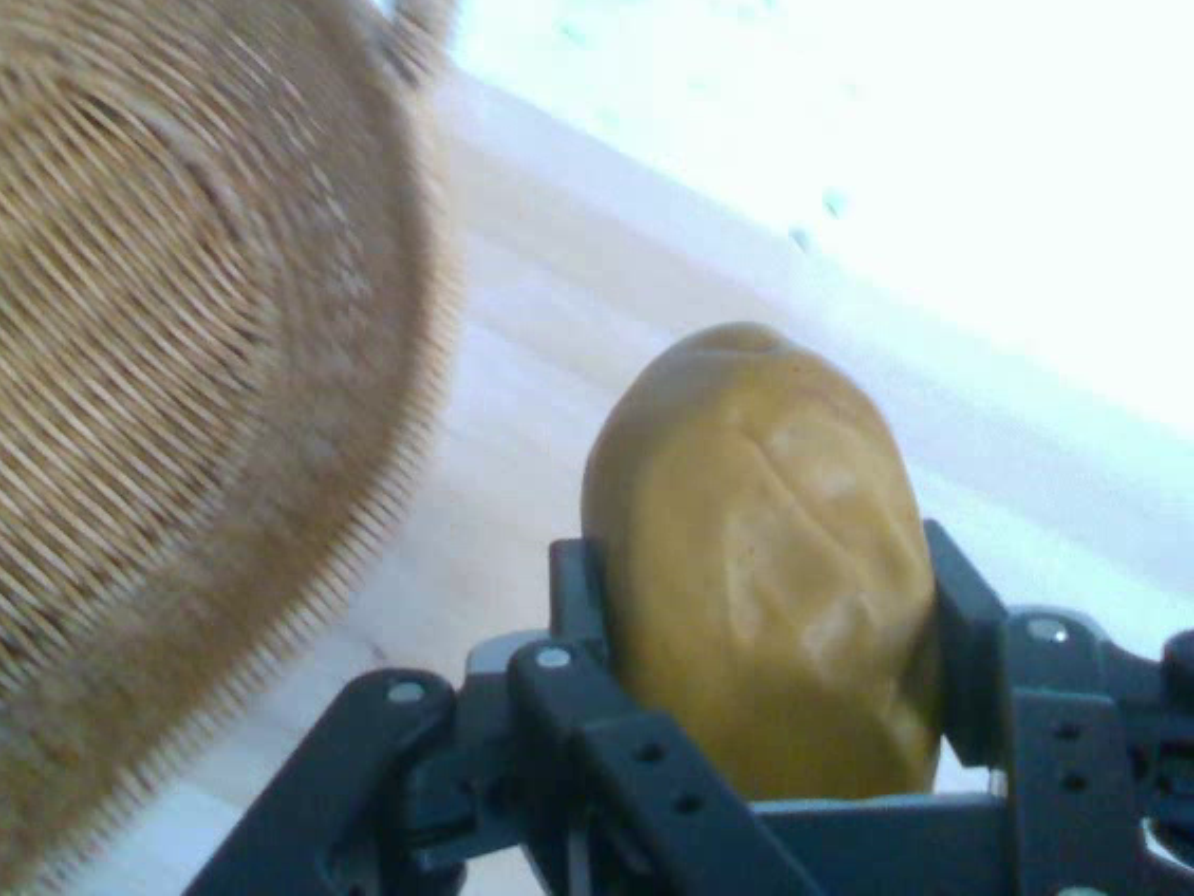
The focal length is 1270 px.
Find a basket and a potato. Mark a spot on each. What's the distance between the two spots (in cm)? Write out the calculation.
Basket: at (94, 345), depth ≈ 34.1 cm
Potato: at (759, 556), depth ≈ 14.9 cm
Gap across the image ≈ 14.4 cm
Depth gap = 34.1 - 14.9 = 19.2 cm
Total distance = sqrt(gap across the image^2 + depth gap^2) = sqrt(14.4^2 + 19.2^2) = 24.0 cm
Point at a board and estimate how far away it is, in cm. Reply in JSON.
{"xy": [518, 432], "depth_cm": 35.6}
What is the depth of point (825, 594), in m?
0.147
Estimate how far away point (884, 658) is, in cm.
14.6
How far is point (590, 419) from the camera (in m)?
0.359
